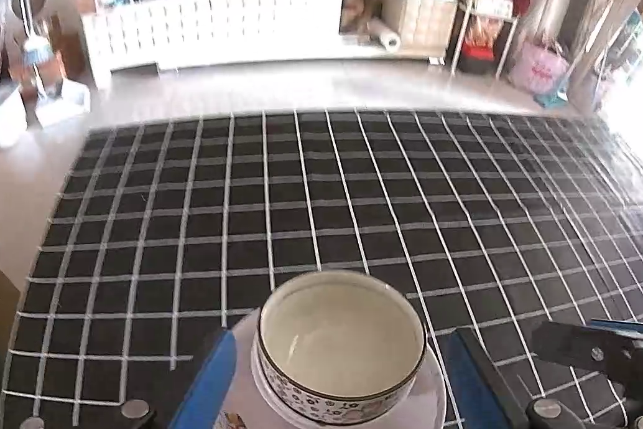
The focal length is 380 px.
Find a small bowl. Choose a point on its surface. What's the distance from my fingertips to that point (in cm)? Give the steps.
Where the fingertips would meet: at (337, 329), depth ~ 13.1 cm
Small bowl: at (337, 342), depth ~ 24.0 cm
Forward = object depth - fingertip depth = 24.0 - 13.1 = 10.9 cm
Right of the fingertips ~ 0.0 cm
Down from the fingertips ~ 3.8 cm
Total distance = sqrt(forward**2 + right**2 + down**2) = sqrt(10.9**2 + 0.0**2 + 3.8**2) = 11.5 cm
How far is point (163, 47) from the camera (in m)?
1.43
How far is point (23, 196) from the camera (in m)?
0.99
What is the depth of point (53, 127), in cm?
124.0
